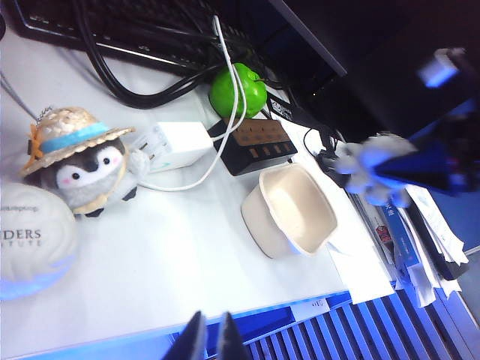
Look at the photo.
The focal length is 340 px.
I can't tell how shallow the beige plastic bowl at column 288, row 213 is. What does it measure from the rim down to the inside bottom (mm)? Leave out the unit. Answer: 48
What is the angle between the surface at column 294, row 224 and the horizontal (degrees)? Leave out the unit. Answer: 2
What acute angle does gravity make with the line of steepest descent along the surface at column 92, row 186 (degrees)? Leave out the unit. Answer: 30
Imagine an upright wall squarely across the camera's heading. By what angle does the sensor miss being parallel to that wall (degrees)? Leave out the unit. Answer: 29
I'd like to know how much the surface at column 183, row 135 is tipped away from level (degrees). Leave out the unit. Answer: 3
